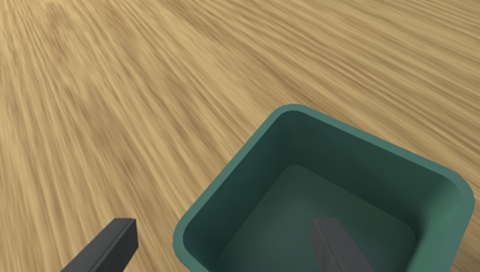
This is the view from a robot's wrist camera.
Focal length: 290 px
**Question:** On which side, left or right, of the fingers is the bin @ (x=324, y=180)? Tell me briefly.
**Answer:** Going by the photo, right.

**Question:** which direction should the robot hand go, and how much, to face pixel (x=35, y=17) straight on
Give it in millimetres. Tell me briefly.
**Answer:** Approximately 276 millimeters to the left and 136 millimeters up.

**Question:** Which is nearer to the fingers' tips: pixel (x=247, y=78) or pixel (x=377, y=240)? Answer in a sentence.
**Answer:** Go with pixel (x=377, y=240).

**Question:** Would the gripper still be short of pixel (x=35, y=17) after advancing 100 millimeters in the direction it points? Return a boolean.
**Answer:** true

**Question:** What advance is still needed to bring the fingertips level with the bin @ (x=324, y=180), in millimetres? Tell me briefly.
**Answer:** About 66 millimeters, forward only.

